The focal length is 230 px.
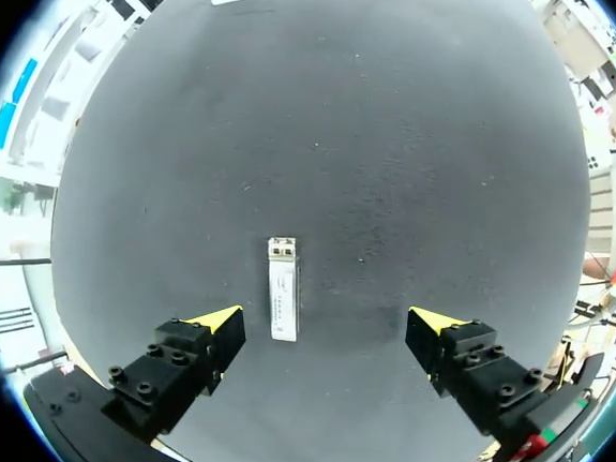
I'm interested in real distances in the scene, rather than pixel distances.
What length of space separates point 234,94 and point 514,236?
0.207m

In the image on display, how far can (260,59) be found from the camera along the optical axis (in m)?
0.128

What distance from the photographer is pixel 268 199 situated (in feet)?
0.396

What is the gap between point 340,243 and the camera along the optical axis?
0.113 metres

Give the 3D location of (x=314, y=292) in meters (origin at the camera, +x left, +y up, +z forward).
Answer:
(-0.003, -0.032, 0.114)

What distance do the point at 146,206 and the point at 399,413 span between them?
226mm

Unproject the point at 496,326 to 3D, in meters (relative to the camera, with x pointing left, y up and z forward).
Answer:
(-0.116, -0.061, 0.094)

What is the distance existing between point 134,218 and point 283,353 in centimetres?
14.7

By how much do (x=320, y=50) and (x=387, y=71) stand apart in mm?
49

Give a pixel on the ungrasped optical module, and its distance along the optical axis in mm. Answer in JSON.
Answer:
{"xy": [283, 287], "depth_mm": 112}

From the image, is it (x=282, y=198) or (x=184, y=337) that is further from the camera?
(x=282, y=198)

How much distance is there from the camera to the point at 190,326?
74 mm

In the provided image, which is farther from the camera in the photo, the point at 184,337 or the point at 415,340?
the point at 415,340

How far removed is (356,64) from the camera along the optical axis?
0.383 feet

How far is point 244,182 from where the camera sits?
123 millimetres

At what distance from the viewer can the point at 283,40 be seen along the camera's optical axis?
0.127 meters

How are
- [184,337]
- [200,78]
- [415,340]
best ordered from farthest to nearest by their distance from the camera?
[200,78]
[415,340]
[184,337]

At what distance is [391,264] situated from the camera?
108mm
